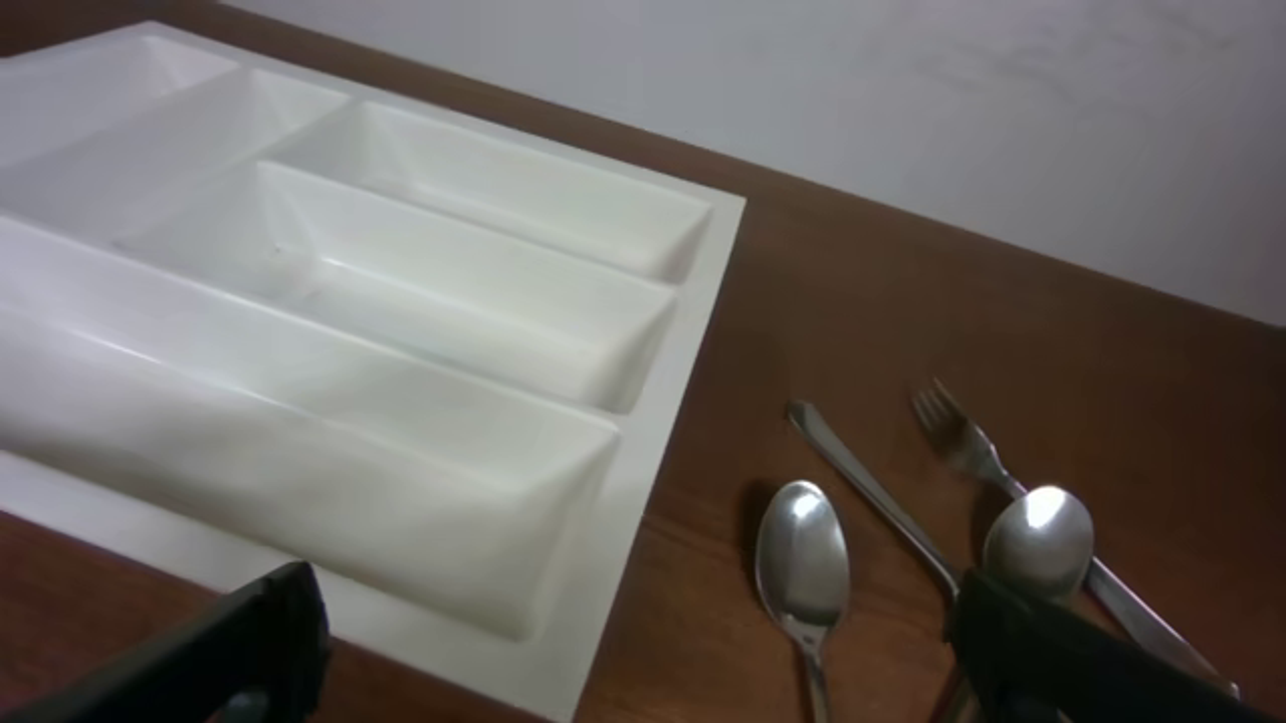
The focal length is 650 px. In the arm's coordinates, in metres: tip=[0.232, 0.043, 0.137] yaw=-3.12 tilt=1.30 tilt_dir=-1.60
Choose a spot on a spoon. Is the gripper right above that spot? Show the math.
Spoon: at (800, 555)
Going straight down, the gripper lands: below the picture
Gap right in the picture ≈ 0.089 m
Gap up in the picture ≈ 0.098 m
Picture right, in the arm's axes = (cos(yaw), sin(yaw)) = (cos(-3.12), sin(-3.12)) = (-1.000, -0.022)
Picture up, in the arm's axes = (-sin(yaw), cos(yaw)) = (0.022, -1.000)
Move = gap right · picture right + gap up · picture up = 0.089 · (-1.000, -0.022) + 0.098 · (0.022, -1.000) = (-0.087, -0.100) m
Goal = tip + move = (0.232, 0.043) + (-0.087, -0.100) = (0.145, -0.057) m
Distance to move = √((-0.087)² + (-0.100)²) = 0.133 m
Lined up (within 0.02 m)? 0.133 ≥ 0.02, so no
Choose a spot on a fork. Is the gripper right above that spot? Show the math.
Fork: at (961, 444)
Going straight down, the gripper lands: below the picture
Gap right in the picture ≈ 0.207 m
Gap up in the picture ≈ 0.194 m
Picture right, in the arm's axes = (cos(yaw), sin(yaw)) = (cos(-3.12), sin(-3.12)) = (-1.000, -0.022)
Picture up, in the arm's axes = (-sin(yaw), cos(yaw)) = (0.022, -1.000)
Move = gap right · picture right + gap up · picture up = 0.207 · (-1.000, -0.022) + 0.194 · (0.022, -1.000) = (-0.203, -0.199) m
Goal = tip + move = (0.232, 0.043) + (-0.203, -0.199) = (0.029, -0.156) m
Distance to move = √((-0.203)² + (-0.199)²) = 0.284 m
Lined up (within 0.02 m)? 0.284 ≥ 0.02, so no
